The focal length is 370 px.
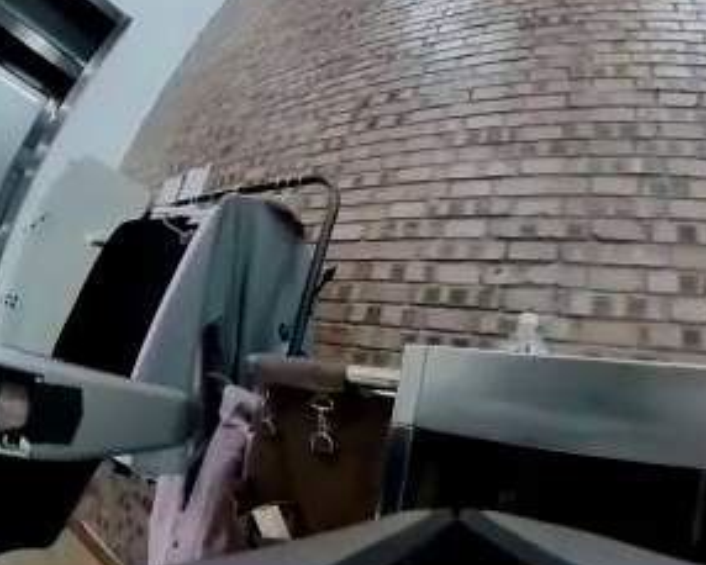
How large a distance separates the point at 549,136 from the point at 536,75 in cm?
27.0

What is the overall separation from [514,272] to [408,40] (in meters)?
1.132

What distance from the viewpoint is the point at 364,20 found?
1.645 meters

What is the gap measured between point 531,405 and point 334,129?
131.3 cm

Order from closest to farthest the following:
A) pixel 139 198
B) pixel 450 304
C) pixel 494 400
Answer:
1. pixel 494 400
2. pixel 450 304
3. pixel 139 198

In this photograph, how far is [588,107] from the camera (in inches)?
33.37

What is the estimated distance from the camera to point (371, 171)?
3.875ft

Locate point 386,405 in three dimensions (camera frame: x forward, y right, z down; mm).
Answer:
(397, 33, 135)

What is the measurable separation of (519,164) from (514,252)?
26.5 centimetres

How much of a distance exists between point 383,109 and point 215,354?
0.986 m

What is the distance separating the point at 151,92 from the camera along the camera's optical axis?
2.986 m

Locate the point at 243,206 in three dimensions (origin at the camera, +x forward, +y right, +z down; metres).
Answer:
(0.766, -0.221, -0.152)

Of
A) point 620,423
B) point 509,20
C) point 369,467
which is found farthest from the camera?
point 509,20

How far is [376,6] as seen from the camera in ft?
5.458

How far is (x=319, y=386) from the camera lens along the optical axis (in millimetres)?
418

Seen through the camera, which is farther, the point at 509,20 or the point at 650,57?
the point at 509,20

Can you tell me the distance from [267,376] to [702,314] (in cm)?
80.0

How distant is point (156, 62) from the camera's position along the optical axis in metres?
2.978

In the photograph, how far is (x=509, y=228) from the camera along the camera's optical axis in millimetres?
848

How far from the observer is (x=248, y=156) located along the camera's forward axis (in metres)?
1.644

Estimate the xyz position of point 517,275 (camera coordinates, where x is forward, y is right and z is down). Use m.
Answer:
(0.793, 0.369, -0.022)

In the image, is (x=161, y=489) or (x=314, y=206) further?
(x=314, y=206)

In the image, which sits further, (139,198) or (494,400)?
(139,198)
